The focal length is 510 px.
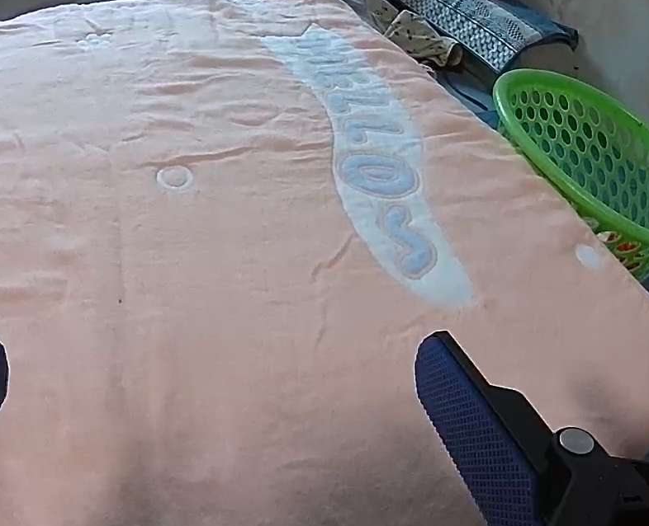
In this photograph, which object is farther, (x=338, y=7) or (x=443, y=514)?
(x=338, y=7)

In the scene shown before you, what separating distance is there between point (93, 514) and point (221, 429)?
0.225ft

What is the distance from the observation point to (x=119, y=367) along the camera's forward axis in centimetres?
22.8

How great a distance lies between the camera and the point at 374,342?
0.26m

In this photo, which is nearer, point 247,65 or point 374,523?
point 374,523

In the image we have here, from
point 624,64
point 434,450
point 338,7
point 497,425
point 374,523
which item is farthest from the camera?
point 624,64

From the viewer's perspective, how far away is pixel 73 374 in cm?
21.9

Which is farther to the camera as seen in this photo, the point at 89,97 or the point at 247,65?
the point at 247,65

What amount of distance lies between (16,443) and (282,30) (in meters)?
0.51

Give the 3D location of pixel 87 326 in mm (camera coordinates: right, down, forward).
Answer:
(-119, 35, 239)

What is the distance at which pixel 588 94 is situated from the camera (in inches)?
20.89

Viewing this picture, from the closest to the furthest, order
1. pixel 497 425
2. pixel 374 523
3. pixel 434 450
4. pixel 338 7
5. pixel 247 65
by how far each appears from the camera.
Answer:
pixel 497 425, pixel 374 523, pixel 434 450, pixel 247 65, pixel 338 7

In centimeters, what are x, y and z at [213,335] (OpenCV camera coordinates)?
(-5.5, 3.7, 25.2)

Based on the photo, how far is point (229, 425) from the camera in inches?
8.65

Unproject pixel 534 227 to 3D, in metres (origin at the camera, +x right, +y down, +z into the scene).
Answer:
(0.154, -0.021, 0.348)

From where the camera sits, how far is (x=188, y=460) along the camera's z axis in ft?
0.67

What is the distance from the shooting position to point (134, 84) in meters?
0.42

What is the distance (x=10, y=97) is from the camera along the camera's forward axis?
14.96 inches

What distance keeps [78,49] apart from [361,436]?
0.47 meters

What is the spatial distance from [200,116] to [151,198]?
0.355 feet

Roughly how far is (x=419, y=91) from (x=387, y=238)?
20.9 centimetres

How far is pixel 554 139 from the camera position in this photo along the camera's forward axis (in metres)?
0.57

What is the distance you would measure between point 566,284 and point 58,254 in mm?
321
